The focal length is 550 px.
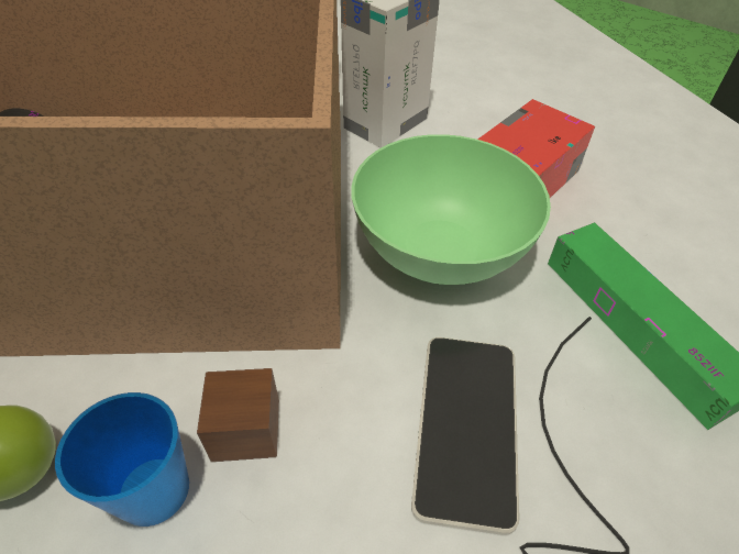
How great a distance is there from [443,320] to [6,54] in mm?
516

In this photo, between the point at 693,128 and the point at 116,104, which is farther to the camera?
the point at 693,128

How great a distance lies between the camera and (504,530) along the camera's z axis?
0.367m

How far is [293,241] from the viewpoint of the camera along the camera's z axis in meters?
0.373

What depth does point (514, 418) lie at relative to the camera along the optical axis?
421mm

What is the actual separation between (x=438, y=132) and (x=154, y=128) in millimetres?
451

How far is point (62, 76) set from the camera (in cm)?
58.6

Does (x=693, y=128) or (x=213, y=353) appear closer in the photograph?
(x=213, y=353)

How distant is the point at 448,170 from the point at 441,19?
46.7 centimetres

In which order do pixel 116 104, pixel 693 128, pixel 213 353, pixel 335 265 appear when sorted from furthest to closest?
1. pixel 693 128
2. pixel 116 104
3. pixel 213 353
4. pixel 335 265

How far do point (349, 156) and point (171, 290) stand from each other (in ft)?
1.038

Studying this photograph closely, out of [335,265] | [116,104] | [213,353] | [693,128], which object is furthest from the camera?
[693,128]

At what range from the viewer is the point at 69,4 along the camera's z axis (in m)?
0.532

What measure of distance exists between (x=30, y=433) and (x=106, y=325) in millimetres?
96

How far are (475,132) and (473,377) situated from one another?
0.369 meters

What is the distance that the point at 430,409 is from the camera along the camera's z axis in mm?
426

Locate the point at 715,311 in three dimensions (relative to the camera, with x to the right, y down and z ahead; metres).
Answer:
(0.327, 0.033, 0.505)

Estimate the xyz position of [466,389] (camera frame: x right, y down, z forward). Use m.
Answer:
(0.079, 0.091, 0.438)

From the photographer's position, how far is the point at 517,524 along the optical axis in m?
0.370

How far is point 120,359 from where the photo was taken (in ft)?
1.518

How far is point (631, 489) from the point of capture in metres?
0.393

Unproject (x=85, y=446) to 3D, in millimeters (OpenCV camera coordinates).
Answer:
(-179, 108, 352)
